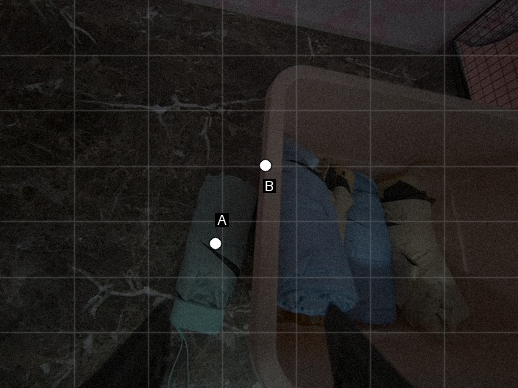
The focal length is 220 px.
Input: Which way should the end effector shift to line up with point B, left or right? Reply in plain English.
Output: For alignment with point B, the direction of travel is right.
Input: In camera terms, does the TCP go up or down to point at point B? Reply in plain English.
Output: Per the wrist feed, pointing the jaws at point B needs a move up.
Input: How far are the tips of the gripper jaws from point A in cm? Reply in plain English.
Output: Point A lies roughly 14.2 centimeters from the fingertips.
